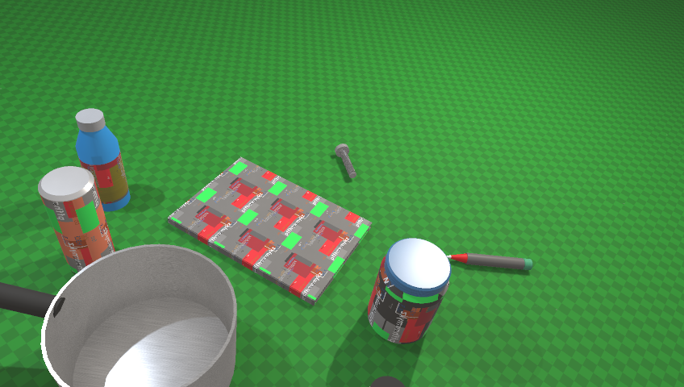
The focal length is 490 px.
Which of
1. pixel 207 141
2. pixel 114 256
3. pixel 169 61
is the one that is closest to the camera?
pixel 114 256

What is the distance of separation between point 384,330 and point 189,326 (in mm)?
222

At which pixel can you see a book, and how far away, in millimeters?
(273, 228), 669 millimeters

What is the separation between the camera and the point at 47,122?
0.778m

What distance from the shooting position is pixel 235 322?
0.469m

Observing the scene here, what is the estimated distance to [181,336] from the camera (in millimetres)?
548

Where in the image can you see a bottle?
(102, 159)

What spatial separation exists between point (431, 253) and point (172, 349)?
0.985ft

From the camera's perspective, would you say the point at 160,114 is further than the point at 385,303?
Yes

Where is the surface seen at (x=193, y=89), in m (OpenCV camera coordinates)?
(-0.268, -0.189, 0.895)

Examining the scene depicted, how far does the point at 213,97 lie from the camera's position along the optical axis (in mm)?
884

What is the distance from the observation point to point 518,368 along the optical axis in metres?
0.581

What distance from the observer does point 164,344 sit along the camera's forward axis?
539mm

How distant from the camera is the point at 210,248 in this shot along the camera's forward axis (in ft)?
2.116

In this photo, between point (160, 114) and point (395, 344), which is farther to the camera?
point (160, 114)

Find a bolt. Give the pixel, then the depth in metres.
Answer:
(344, 155), 0.793 metres

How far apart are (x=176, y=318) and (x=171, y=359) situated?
0.051 m

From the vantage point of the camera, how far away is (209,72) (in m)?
0.942

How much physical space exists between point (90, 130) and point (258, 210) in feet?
0.758

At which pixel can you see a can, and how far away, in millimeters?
[76,215], 520 millimeters

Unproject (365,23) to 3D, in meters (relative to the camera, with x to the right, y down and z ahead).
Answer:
(0.057, -0.406, 1.182)
